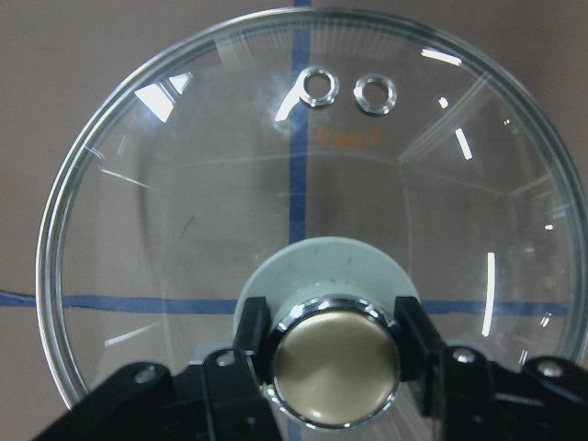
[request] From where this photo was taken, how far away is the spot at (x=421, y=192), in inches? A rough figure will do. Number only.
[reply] 11
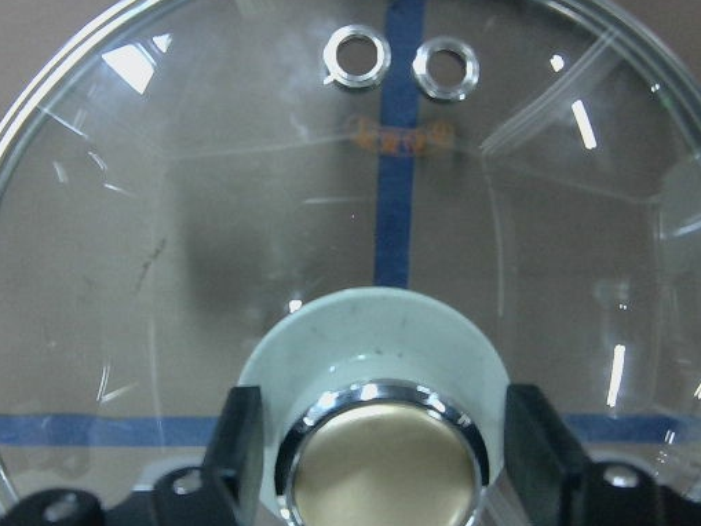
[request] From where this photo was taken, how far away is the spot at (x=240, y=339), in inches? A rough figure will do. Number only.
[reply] 7
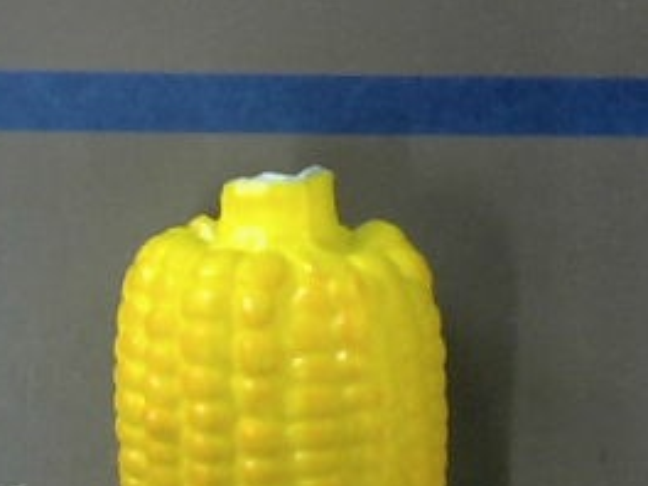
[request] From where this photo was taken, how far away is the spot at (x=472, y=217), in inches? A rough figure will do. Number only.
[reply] 8
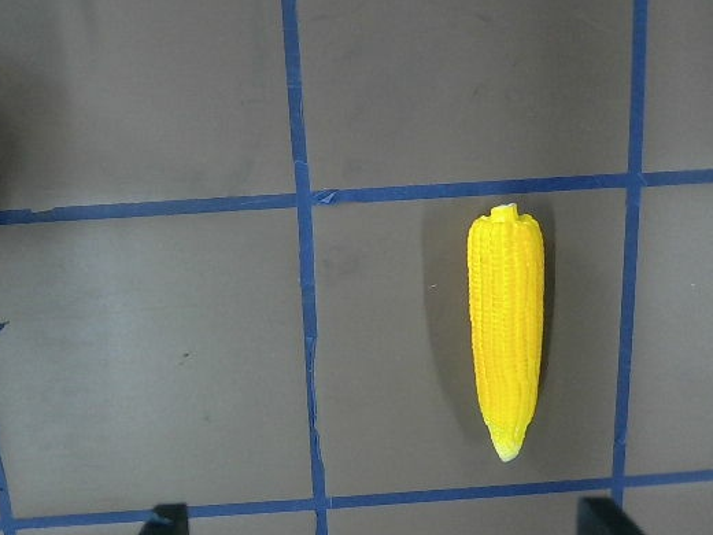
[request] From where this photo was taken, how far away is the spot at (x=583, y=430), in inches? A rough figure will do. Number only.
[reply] 20
